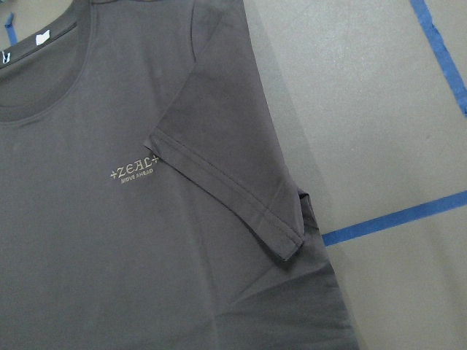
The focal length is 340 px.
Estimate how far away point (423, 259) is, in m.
0.253
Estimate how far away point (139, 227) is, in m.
0.318
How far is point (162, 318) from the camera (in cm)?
30.0
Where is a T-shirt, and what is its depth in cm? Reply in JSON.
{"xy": [159, 229], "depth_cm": 31.2}
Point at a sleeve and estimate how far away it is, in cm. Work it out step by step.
Pixel: (214, 134)
Edges: (160, 157), (270, 120)
Span in pixels = sqrt((270 - 160)**2 + (157 - 120)**2) = 116 px
Actual span ~ 11.0 cm
Distance from the camera = focal length * actual span / span in pixels = 340 * 11.0 / 116 = 32.2 cm
